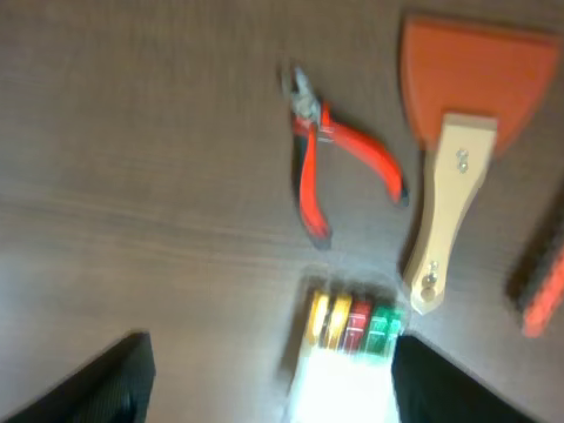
i need the depth for pixel (403,106)
I need it in millimetres. Leave out the unit.

251

What is the distance between the camera and pixel (499,152)? I need it in millimetres. Leave out the unit.

266

What distance separates pixel (346,274) from the camera? I need it in millimetres. Leave out the unit.

281

What is the distance between the camera and pixel (27,346)? I need it in millimetres. Leave out the unit.

277

Say the depth of pixel (376,143). I need it in millimetres. Leave out the unit.

249

Tell me how far into the scene pixel (561,185) sits, measured from the camera. I need it in millimetres. Leave out the unit.

276

Find the distance between pixel (376,143) and pixel (561,185). I need it in millimetres. Leave out the unit.

142

